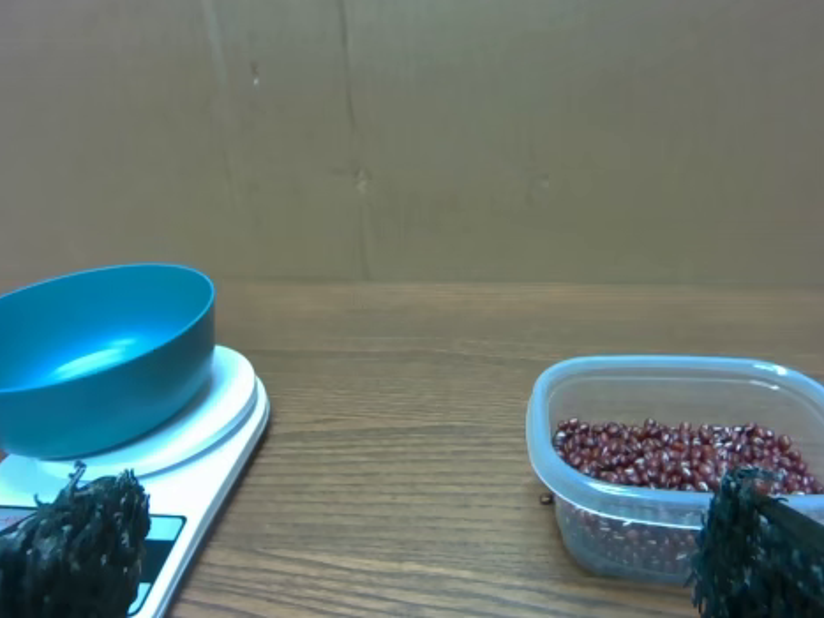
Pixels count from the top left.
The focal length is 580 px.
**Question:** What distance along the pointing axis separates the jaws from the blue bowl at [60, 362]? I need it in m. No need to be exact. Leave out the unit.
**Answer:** 0.28

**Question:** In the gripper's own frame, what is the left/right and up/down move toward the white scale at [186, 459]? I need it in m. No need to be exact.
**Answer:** 0.15 left, then 0.16 down

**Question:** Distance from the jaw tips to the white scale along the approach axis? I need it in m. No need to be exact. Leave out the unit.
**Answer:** 0.20

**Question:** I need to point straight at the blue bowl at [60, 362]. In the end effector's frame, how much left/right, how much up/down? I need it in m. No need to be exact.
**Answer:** 0.27 left, then 0.15 down

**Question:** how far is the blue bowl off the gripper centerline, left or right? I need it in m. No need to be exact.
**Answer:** 0.27 left

